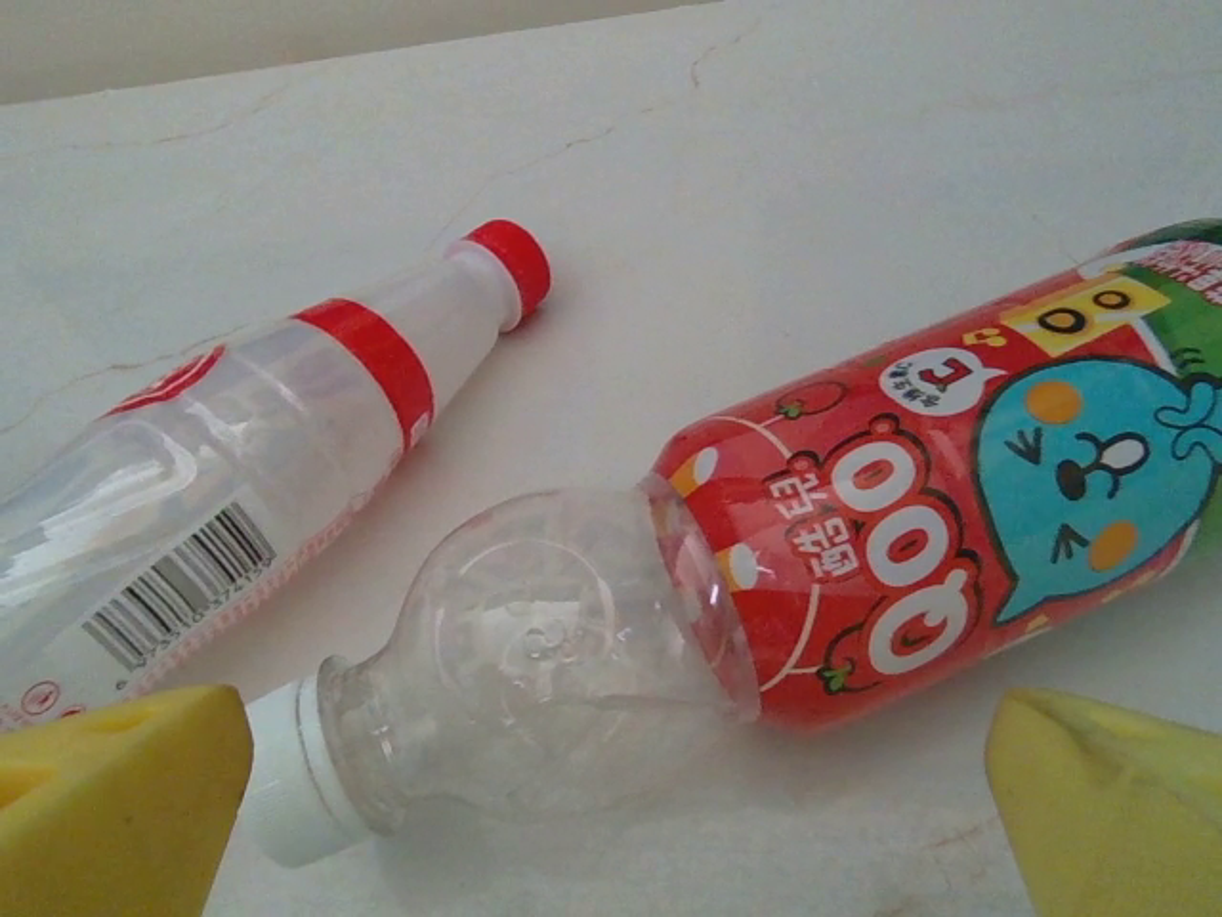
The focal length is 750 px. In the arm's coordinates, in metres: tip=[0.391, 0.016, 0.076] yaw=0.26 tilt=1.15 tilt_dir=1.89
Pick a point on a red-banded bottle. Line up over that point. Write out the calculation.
Red-banded bottle: at (289, 440)
Going straight down, the gripper lands at: (662, 844)
Gap right in the picture ≈ -0.075 m
Gap up in the picture ≈ 0.073 m
Picture right, in the arm's axes = (cos(yaw), sin(yaw)) = (cos(0.26), sin(0.26)) = (0.966, 0.257)
Picture up, in the arm's axes = (-sin(yaw), cos(yaw)) = (-0.257, 0.966)
Move = gap right × picture right + gap up × picture up = -0.075 × (0.966, 0.257) + 0.073 × (-0.257, 0.966) = (-0.091, 0.051) m
Target = tip + move = (0.391, 0.016) + (-0.091, 0.051) = (0.300, 0.067) m
Length of the move = √((-0.091)² + 0.051²) = 0.104 m
Lined up to begin with (within 0.02 m)? 0.104 ≥ 0.02, so no
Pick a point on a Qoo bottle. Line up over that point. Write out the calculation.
Qoo bottle: at (802, 575)
Going straight down, the gripper lands at: (662, 844)
Gap right in the picture ≈ 0.028 m
Gap up in the picture ≈ 0.027 m
Picture right, in the arm's axes = (cos(yaw), sin(yaw)) = (cos(0.26), sin(0.26)) = (0.966, 0.257)
Picture up, in the arm's axes = (-sin(yaw), cos(yaw)) = (-0.257, 0.966)
Move = gap right × picture right + gap up × picture up = 0.028 × (0.966, 0.257) + 0.027 × (-0.257, 0.966) = (0.020, 0.033) m
Target = tip + move = (0.391, 0.016) + (0.020, 0.033) = (0.411, 0.049) m
Length of the move = √(0.020² + 0.033²) = 0.039 m
Lined up to begin with (within 0.02 m)? 0.039 ≥ 0.02, so no
